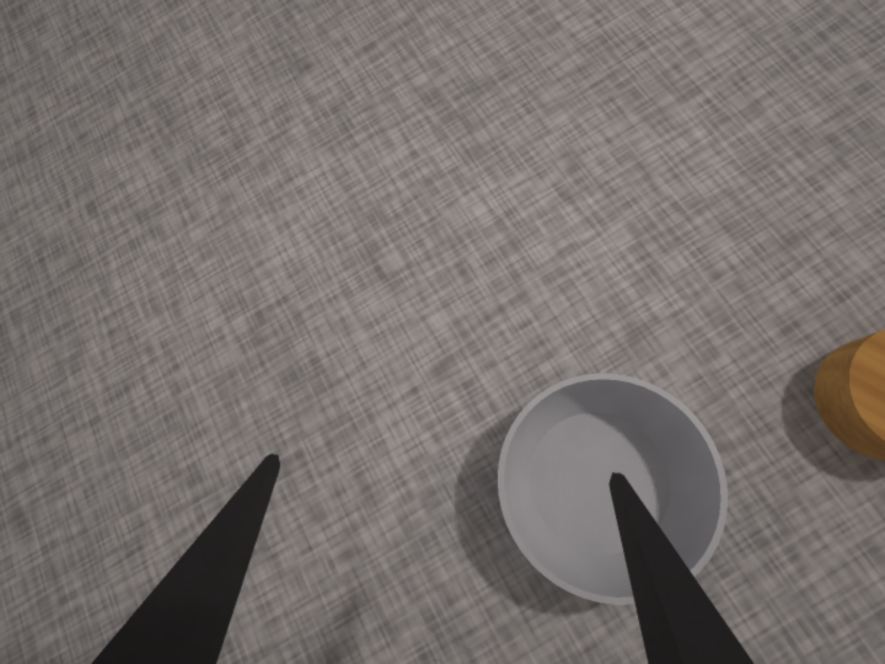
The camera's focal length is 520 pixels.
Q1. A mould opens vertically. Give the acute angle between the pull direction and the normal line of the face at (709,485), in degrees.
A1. approximately 80°

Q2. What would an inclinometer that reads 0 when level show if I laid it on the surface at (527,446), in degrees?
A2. approximately 55°

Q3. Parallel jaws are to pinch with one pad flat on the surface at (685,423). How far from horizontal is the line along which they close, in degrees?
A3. approximately 10°

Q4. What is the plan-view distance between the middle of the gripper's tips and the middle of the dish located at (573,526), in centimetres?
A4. approximately 5.3 cm

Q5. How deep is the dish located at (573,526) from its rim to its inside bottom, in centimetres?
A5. approximately 2.8 cm

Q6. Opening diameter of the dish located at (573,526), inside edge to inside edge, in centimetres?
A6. approximately 8.4 cm

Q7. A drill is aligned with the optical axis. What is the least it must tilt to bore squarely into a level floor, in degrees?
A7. approximately 17°

